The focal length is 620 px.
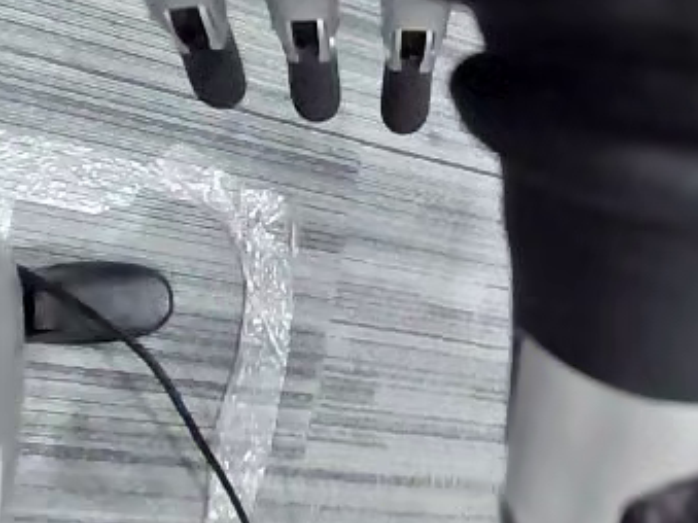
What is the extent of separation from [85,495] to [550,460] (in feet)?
1.93

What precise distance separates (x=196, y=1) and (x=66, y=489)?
53.9 cm

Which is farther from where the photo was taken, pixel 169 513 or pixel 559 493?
pixel 169 513

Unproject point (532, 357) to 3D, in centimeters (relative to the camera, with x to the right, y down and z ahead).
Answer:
(1.8, 1.0, 6.2)

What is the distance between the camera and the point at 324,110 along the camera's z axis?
7.20 inches

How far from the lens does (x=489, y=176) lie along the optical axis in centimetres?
63.7

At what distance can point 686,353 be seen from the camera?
5.2cm

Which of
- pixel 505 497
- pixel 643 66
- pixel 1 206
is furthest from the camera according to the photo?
pixel 1 206

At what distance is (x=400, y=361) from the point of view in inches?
24.63

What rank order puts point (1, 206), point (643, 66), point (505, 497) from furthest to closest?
point (1, 206) → point (505, 497) → point (643, 66)

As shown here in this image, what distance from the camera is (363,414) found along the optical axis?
2.032 ft

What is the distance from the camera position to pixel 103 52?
1.799ft

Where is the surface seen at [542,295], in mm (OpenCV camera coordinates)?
(19, 3, 60)

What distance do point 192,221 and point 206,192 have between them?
29mm

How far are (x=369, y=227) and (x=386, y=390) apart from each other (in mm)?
161

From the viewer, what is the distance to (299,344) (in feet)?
1.97

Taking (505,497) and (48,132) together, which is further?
(48,132)

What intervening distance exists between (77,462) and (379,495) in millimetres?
275

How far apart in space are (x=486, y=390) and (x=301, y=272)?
0.755 feet

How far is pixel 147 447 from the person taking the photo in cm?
57.9

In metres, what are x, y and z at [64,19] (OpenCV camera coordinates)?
(-0.243, -0.208, 0.542)

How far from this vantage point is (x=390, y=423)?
626 mm

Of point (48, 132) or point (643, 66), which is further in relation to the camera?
point (48, 132)
